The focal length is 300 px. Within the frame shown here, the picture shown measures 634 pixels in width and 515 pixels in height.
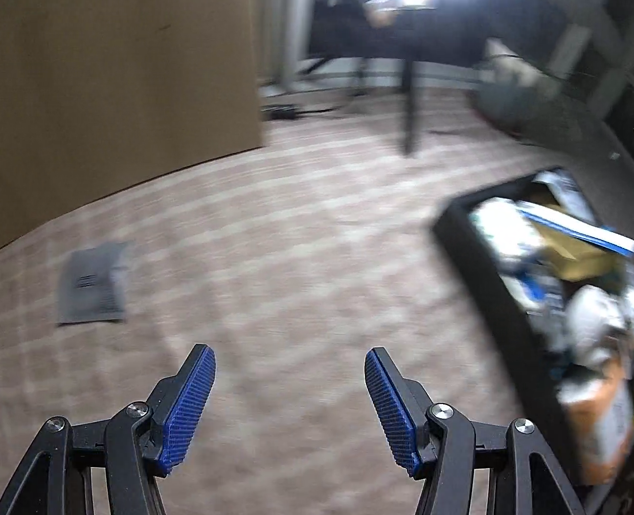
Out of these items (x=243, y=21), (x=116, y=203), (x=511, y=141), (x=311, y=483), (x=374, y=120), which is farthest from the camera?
(x=511, y=141)

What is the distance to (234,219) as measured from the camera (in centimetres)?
27.6

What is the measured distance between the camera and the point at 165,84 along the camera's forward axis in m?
0.219

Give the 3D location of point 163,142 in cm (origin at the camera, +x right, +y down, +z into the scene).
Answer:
(-15.4, -12.0, 26.2)

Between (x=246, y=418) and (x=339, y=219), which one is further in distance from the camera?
(x=339, y=219)

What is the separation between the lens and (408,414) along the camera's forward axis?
73 millimetres

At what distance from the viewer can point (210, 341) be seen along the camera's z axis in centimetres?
21.9

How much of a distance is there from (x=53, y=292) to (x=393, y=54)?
1.734 ft

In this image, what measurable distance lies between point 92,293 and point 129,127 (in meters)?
0.163

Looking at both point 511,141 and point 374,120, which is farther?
point 511,141

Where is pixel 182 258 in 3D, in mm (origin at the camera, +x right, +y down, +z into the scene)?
(-119, 0, 248)

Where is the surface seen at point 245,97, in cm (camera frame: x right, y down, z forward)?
(-6.9, -16.5, 27.0)

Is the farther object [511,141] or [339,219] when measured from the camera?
[511,141]

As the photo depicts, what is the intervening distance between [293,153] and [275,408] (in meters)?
0.264

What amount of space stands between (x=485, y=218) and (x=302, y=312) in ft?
0.698

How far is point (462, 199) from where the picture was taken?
0.271m

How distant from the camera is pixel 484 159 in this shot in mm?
393

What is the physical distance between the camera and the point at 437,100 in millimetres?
459

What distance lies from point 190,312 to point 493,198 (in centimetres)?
32.9

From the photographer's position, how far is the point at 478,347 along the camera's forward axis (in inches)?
9.72

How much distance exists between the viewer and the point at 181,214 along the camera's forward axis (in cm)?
27.0

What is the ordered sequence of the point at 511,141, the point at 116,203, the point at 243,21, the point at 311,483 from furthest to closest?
1. the point at 511,141
2. the point at 116,203
3. the point at 243,21
4. the point at 311,483

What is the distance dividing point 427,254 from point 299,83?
318 mm
